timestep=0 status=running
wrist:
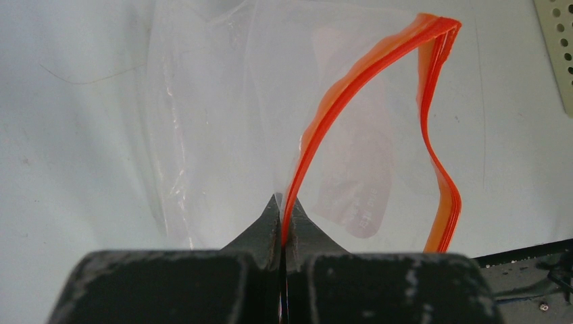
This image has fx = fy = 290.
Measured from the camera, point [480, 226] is 36 cm away.
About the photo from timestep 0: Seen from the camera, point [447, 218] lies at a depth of 35 cm.
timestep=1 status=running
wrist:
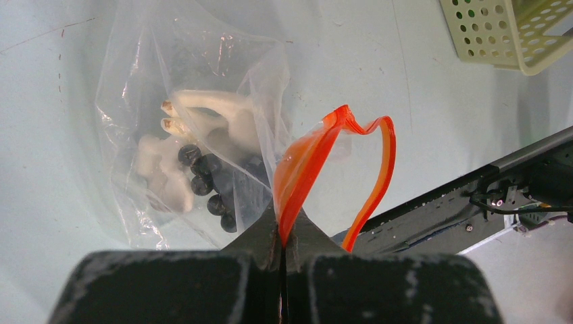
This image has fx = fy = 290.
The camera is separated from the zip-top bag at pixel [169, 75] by 27 cm.
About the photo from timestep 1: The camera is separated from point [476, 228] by 45 cm.
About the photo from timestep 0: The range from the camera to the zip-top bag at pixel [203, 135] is 31 cm.
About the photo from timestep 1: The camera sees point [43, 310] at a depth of 31 cm.
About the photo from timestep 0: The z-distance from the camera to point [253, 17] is 28 cm.
